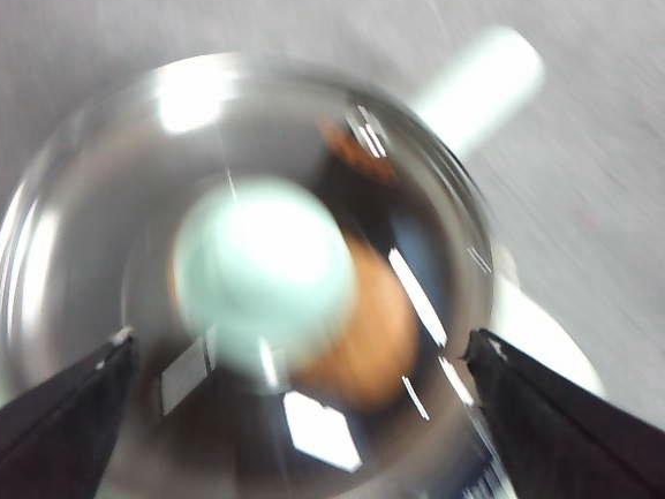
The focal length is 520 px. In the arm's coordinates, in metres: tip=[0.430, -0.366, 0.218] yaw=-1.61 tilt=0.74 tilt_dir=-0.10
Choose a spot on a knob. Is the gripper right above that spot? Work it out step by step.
Knob: pixel (262, 269)
Going straight down, the gripper lands at: (300, 368)
Gap right in the picture: about -0.012 m
Gap up in the picture: about 0.022 m
Picture right, in the arm's axes = (cos(yaw), sin(yaw)) = (cos(-1.61), sin(-1.61)) = (-0.039, -0.999)
Picture up, in the arm's axes = (-sin(yaw), cos(yaw)) = (0.999, -0.039)
Move = gap right * picture right + gap up * picture up = -0.012 * (-0.039, -0.999) + 0.022 * (0.999, -0.039) = (0.022, 0.011) m
Target = tip + move = (0.430, -0.366) + (0.022, 0.011) = (0.452, -0.355) m
Length of the move = sqrt(0.022^2 + 0.011^2) = 0.025 m
Lined up (within 0.02 m)? 0.025 >= 0.02, so no
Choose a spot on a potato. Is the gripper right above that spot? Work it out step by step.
Potato: pixel (371, 332)
Going straight down, the gripper lands at: (300, 368)
Gap right in the picture: about 0.024 m
Gap up in the picture: about 0.013 m
Picture right, in the arm's axes = (cos(yaw), sin(yaw)) = (cos(-1.61), sin(-1.61)) = (-0.039, -0.999)
Picture up, in the arm's axes = (-sin(yaw), cos(yaw)) = (0.999, -0.039)
Move = gap right * picture right + gap up * picture up = 0.024 * (-0.039, -0.999) + 0.013 * (0.999, -0.039) = (0.012, -0.024) m
Target = tip + move = (0.430, -0.366) + (0.012, -0.024) = (0.442, -0.390) m
Length of the move = sqrt(0.012^2 + (-0.024)^2) = 0.027 m
Lined up (within 0.02 m)? 0.027 >= 0.02, so no
